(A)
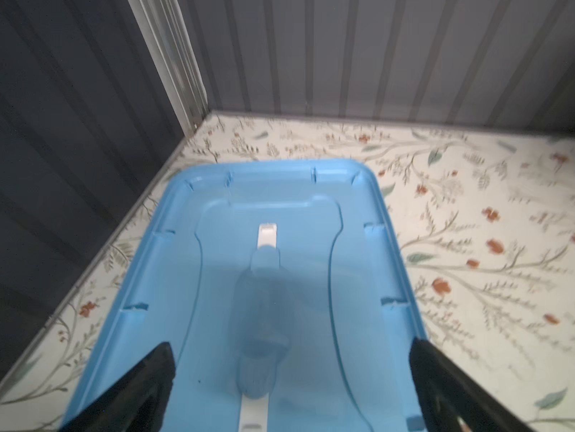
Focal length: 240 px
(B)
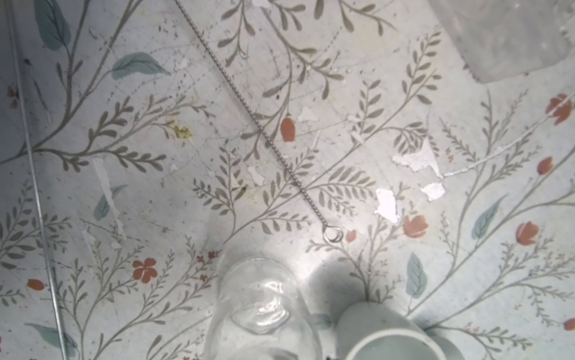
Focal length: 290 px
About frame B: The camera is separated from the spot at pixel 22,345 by 142 mm.
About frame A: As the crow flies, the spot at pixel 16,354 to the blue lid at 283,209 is 279 mm.
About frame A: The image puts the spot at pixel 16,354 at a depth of 228 mm.
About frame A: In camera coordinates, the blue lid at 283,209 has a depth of 269 mm.
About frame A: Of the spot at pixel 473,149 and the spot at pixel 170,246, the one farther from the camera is the spot at pixel 473,149.
